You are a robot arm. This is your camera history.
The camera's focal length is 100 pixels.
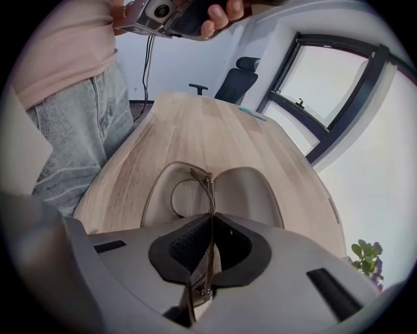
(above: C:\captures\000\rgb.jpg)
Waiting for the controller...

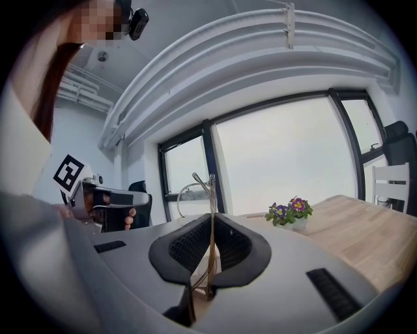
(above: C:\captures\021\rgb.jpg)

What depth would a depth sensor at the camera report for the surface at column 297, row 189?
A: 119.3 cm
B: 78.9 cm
B
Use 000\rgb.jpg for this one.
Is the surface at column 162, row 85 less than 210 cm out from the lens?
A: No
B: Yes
B
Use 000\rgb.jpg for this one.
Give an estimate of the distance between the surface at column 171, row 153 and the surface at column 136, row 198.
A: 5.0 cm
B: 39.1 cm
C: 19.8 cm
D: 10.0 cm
D
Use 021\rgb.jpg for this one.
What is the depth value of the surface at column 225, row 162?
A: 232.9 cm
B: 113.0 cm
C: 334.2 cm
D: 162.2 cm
B
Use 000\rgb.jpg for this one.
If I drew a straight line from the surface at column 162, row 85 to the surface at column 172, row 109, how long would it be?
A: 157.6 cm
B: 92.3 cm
A
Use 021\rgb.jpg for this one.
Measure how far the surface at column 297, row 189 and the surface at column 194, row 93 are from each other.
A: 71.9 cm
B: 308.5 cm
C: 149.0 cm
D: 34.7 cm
C
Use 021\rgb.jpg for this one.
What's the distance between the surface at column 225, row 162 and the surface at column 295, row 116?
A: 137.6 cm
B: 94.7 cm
B
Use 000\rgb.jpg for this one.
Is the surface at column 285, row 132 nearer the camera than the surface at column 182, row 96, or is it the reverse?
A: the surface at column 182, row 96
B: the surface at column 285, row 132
A
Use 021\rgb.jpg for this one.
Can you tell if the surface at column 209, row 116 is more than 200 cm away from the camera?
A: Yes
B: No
B
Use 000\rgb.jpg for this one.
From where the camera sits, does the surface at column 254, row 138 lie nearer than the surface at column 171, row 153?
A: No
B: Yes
A
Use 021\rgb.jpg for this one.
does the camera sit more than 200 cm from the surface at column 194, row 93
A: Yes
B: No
B
